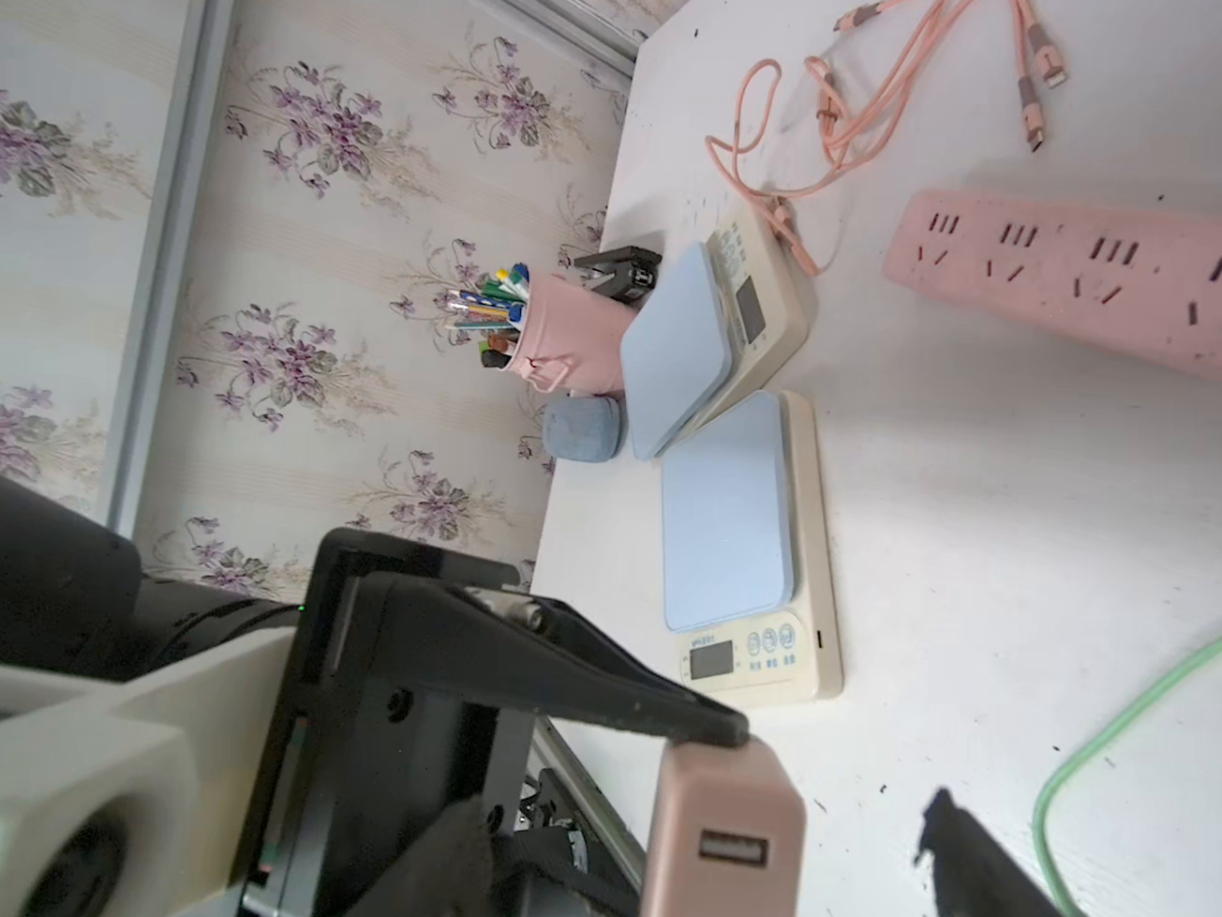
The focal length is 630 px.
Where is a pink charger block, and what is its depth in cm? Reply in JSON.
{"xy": [719, 898], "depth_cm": 10.8}
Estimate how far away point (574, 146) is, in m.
0.772
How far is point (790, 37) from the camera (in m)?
0.480
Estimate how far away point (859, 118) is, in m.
0.397
